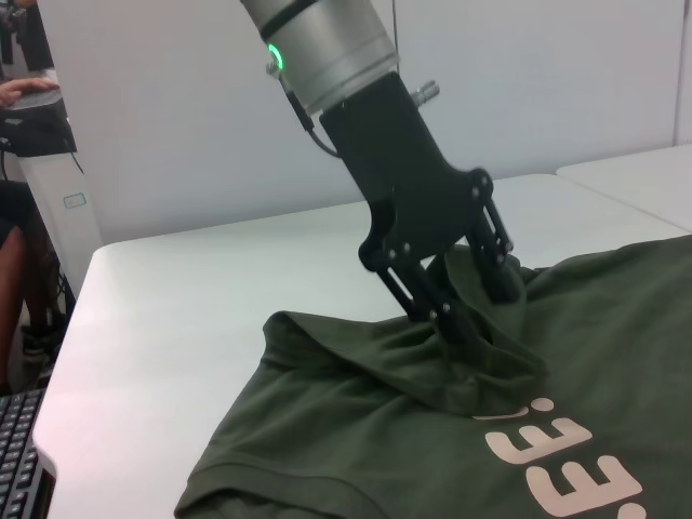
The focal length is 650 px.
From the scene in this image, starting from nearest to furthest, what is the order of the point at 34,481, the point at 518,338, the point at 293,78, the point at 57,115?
the point at 293,78, the point at 518,338, the point at 34,481, the point at 57,115

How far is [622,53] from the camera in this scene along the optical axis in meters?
0.850

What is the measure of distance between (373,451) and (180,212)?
1.692ft

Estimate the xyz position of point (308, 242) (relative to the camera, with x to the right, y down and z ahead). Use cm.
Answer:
(-4.9, -2.1, 72.8)

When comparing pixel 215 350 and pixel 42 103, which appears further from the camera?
pixel 42 103

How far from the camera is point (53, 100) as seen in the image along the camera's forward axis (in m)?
1.513

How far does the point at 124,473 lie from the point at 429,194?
24.5 cm

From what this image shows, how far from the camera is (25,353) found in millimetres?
1848

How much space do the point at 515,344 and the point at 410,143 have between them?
16.2 cm

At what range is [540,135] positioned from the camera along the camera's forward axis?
2.862ft

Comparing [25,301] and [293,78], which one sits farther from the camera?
[25,301]

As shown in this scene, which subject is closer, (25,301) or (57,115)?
(57,115)

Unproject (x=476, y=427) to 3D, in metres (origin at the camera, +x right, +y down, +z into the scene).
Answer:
(0.074, 0.100, 0.395)

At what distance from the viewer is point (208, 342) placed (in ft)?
1.757

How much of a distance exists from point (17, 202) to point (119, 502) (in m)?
1.484

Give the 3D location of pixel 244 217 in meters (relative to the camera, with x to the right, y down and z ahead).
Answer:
(-0.137, -0.056, 0.834)

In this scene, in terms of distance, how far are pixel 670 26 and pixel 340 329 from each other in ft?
2.162

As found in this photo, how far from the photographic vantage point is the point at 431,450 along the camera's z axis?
0.381 m

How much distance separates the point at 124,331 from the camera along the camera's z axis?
0.570 m

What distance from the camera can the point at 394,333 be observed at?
0.489m

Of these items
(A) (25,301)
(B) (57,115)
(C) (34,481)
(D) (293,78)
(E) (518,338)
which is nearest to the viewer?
(D) (293,78)

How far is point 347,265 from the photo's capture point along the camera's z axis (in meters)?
0.654

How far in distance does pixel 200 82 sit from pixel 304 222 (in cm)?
19.9
